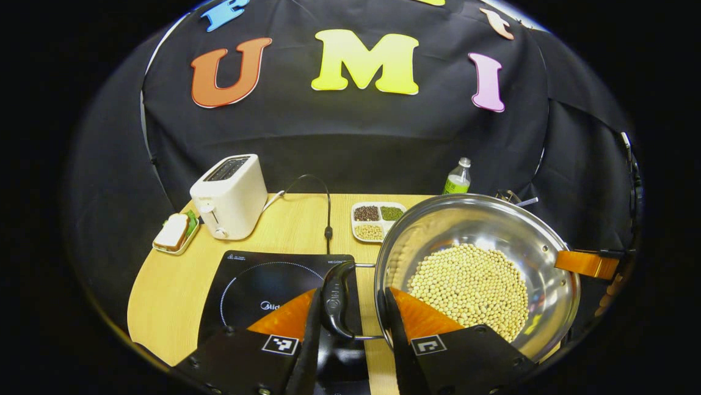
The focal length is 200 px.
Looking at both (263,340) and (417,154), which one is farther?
(417,154)

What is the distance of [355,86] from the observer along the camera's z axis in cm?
52.3

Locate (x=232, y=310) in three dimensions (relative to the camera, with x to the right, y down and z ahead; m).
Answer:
(-0.184, 0.190, 0.208)

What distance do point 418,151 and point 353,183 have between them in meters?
0.264

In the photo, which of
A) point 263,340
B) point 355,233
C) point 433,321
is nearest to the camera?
point 263,340

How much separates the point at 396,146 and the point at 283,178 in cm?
41.0

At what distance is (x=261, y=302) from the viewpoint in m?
0.233

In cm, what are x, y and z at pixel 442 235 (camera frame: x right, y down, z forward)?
(11.6, 5.4, 22.4)

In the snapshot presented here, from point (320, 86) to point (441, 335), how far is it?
659mm

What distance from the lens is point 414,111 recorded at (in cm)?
56.9

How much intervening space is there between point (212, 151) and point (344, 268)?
69.1cm

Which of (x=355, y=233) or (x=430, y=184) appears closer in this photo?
(x=355, y=233)

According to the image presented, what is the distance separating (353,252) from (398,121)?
0.485 meters

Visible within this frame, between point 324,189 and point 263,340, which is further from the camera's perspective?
point 324,189

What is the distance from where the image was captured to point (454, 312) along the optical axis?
0.488 ft

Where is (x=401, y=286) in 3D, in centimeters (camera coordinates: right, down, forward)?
(5.2, 10.4, 17.8)

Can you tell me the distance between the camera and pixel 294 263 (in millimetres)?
309

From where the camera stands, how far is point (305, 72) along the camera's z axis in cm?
46.7

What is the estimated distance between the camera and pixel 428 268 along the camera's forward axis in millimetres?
202

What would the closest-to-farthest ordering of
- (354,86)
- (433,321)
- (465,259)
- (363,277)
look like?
1. (433,321)
2. (465,259)
3. (363,277)
4. (354,86)

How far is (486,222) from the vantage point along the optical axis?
0.714ft

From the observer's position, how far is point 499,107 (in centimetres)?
48.9

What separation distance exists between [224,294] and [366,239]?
30.2 centimetres
